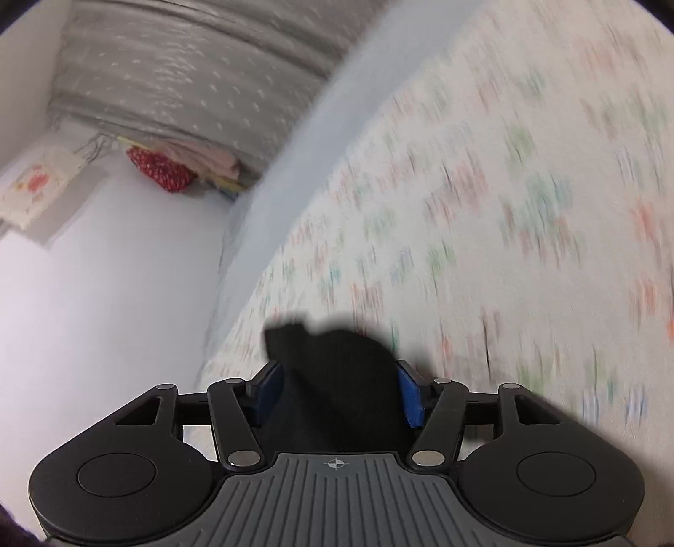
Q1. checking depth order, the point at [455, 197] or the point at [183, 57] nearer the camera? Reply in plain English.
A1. In the depth comparison of the point at [455, 197] and the point at [183, 57], the closer one is the point at [455, 197].

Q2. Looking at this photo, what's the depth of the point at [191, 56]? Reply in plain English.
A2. The distance between the lens and the point at [191, 56] is 147 centimeters.

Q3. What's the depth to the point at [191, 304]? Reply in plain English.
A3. The distance between the lens and the point at [191, 304] is 176 centimeters.

